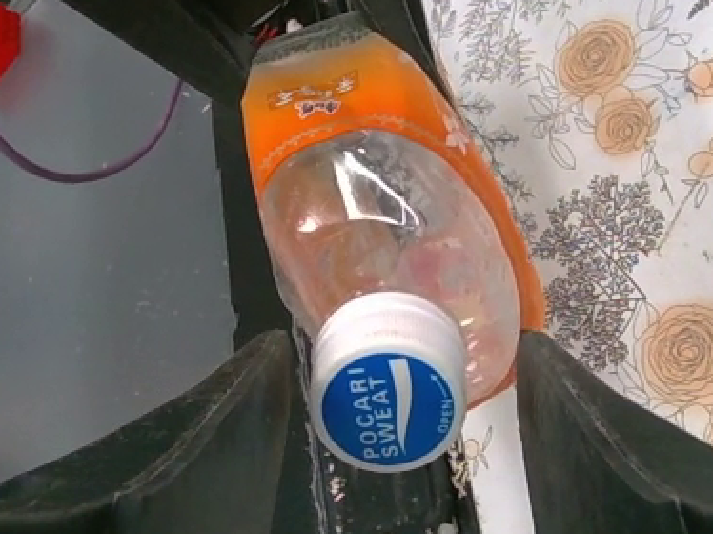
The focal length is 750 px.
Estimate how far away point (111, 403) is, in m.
0.517
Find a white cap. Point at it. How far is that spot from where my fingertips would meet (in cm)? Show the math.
Where the fingertips would meet: pixel (403, 347), depth ≈ 14.9 cm
White cap: pixel (386, 390), depth ≈ 13.7 cm
Ahead = object depth − fingertip depth = 13.7 − 14.9 = -1.2 cm
Right of the fingertips ≈ -0.3 cm
Down from the fingertips ≈ 0.6 cm
Distance = √(ahead² + right² + down²) = √((-1.2)² + (-0.3)² + 0.6²) = 1.4 cm
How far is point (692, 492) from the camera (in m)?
0.073
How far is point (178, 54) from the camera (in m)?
0.195
